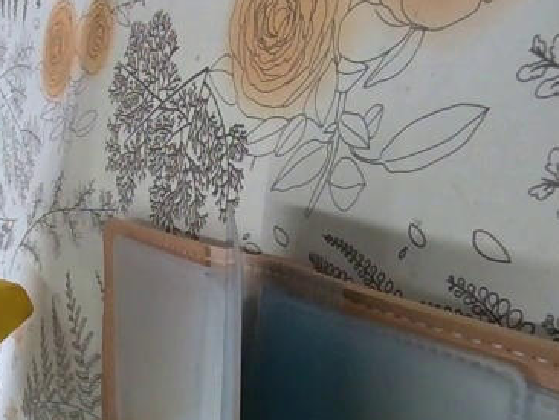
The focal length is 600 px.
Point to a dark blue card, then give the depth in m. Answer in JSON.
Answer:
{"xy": [384, 411], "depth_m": 0.097}

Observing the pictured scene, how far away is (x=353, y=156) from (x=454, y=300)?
0.109ft

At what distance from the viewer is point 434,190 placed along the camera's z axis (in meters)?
0.098

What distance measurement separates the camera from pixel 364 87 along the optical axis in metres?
0.112

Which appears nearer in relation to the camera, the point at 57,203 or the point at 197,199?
the point at 197,199

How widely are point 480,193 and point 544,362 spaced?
0.026 meters

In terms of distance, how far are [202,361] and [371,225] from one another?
2.18 inches

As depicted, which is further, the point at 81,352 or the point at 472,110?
the point at 81,352

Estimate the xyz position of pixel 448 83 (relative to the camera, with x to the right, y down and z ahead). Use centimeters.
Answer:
(2.6, -2.0, 9.8)

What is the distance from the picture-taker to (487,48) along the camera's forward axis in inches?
3.67

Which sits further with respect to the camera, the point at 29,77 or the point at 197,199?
the point at 29,77

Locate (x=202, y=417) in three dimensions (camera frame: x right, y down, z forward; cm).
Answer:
(-1.8, 4.9, 13.6)

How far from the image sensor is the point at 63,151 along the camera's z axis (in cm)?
23.4

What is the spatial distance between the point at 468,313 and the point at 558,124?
0.029 m

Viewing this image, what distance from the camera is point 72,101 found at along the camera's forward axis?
0.751 ft

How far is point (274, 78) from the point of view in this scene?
0.434 ft

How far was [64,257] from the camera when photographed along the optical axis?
22.8cm

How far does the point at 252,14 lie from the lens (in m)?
0.140
